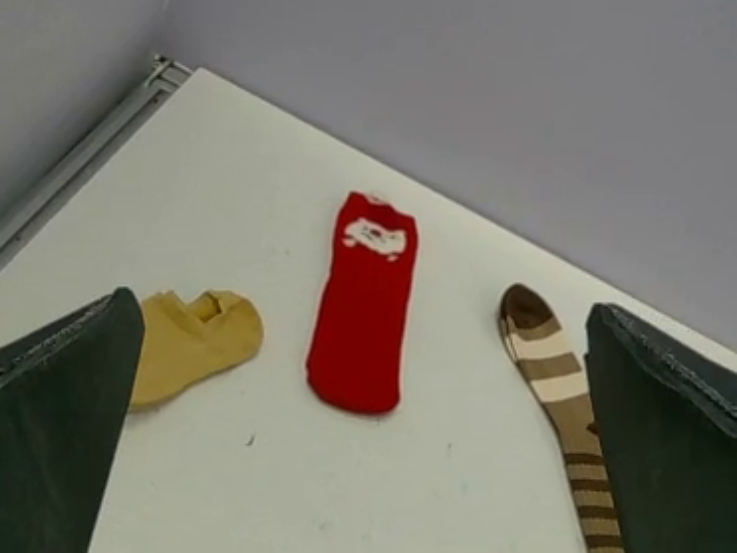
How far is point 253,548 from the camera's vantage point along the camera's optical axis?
524mm

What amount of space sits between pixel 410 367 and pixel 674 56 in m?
0.38

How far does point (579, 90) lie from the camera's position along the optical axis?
749mm

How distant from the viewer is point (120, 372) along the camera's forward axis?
141mm

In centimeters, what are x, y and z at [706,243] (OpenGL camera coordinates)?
(36.5, 3.5, -82.5)

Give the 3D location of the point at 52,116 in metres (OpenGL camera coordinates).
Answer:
(-0.264, 0.134, -0.649)

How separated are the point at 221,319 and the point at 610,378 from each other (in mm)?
506

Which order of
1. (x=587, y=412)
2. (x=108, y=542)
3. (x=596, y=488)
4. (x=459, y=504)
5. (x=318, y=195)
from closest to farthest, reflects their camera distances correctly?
1. (x=108, y=542)
2. (x=459, y=504)
3. (x=596, y=488)
4. (x=587, y=412)
5. (x=318, y=195)

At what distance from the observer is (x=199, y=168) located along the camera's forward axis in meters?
0.73

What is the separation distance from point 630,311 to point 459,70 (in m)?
0.34

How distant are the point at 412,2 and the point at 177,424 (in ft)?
1.46

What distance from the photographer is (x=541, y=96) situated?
76.3cm

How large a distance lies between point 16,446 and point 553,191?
0.78 m

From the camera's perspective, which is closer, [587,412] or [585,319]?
[587,412]

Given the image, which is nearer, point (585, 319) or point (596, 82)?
point (596, 82)

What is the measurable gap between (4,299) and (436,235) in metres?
0.42

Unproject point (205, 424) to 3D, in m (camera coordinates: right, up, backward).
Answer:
(-0.116, -0.105, -0.566)

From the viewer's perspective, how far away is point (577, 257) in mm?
879

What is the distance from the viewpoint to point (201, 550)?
509 mm

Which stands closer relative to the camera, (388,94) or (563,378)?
(563,378)

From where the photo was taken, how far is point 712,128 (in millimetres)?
739

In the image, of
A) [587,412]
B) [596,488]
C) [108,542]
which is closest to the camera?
[108,542]

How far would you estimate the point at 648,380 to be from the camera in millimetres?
113
